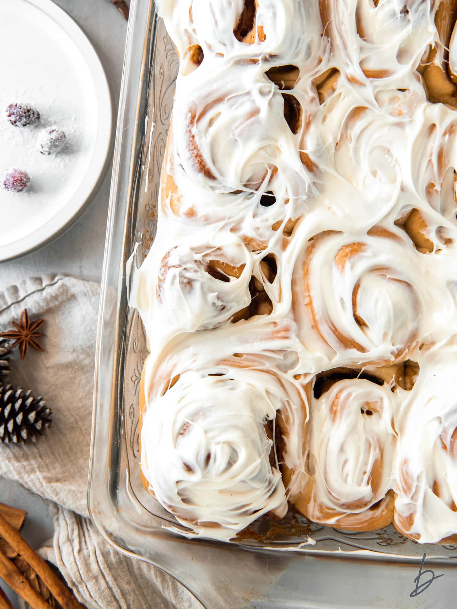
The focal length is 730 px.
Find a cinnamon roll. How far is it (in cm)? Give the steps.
Position in the image: (220, 444)
Edge pixels: (207, 535), (233, 358)
Span in the image = sqrt((233 - 207)^2 + (535 - 358)^2) = 179 px
Physical span ≈ 8.2 cm
Depth = focal length * physical span / span in the image = 730 * 8.2 / 179 = 33.4 cm
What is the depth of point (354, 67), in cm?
33.4
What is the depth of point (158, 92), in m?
0.386
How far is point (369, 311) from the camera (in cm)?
33.1
